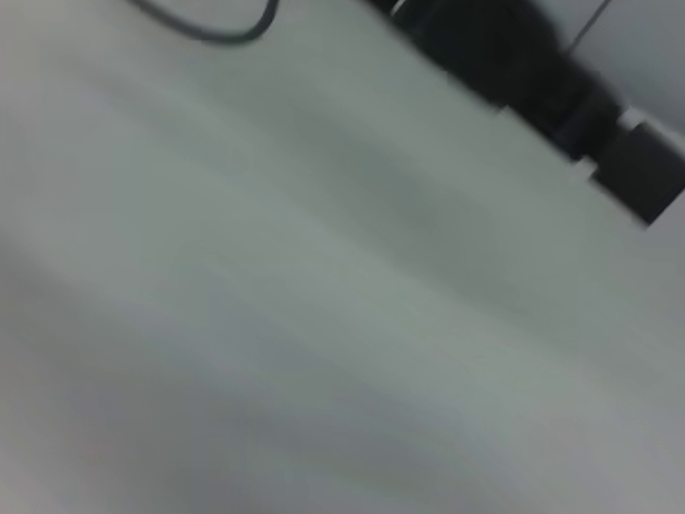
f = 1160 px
The distance between the lens and the point at column 188, row 206 is four hundred thirty-three millimetres.
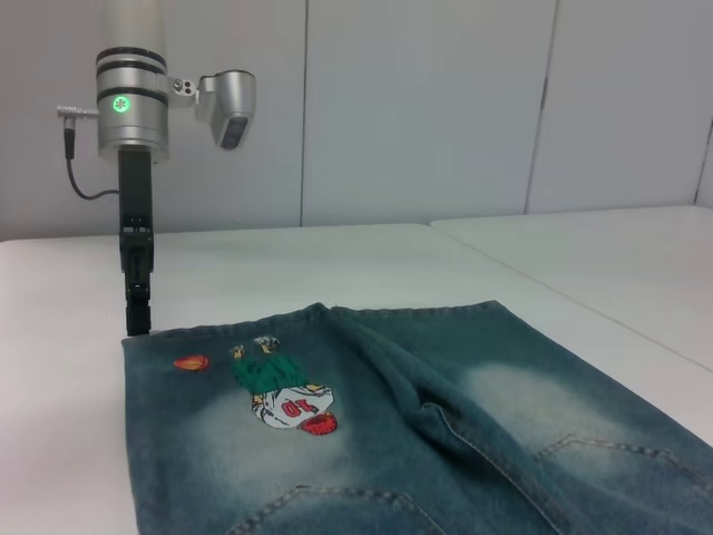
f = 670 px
The distance between the lens and the point at column 505, row 57 is one thousand six millimetres.
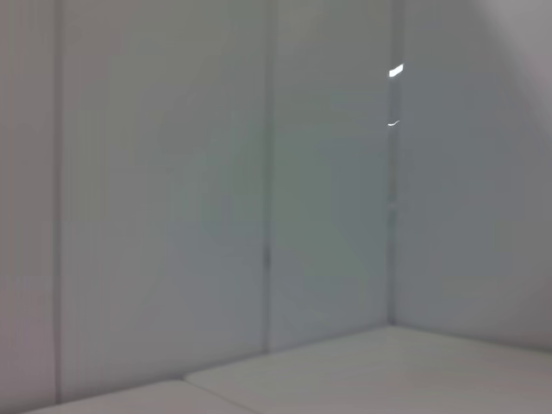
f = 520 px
The distance between the lens and the point at column 392, row 364 is nine hundred forty millimetres.
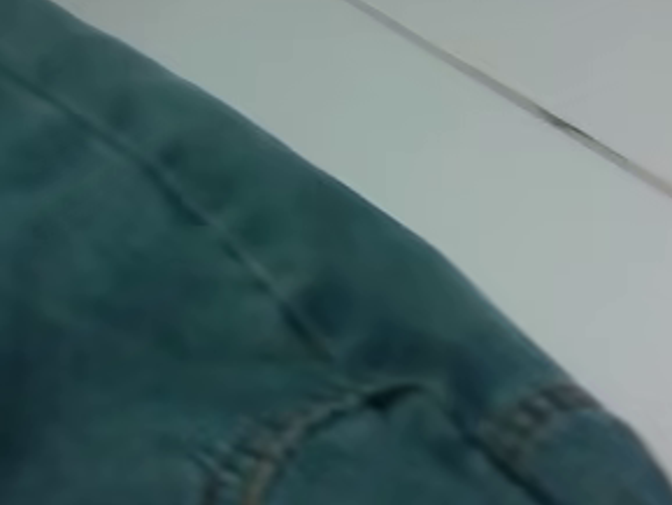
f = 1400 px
The distance between the lens and the point at column 456, row 203 is three hundred eighty-two millimetres.
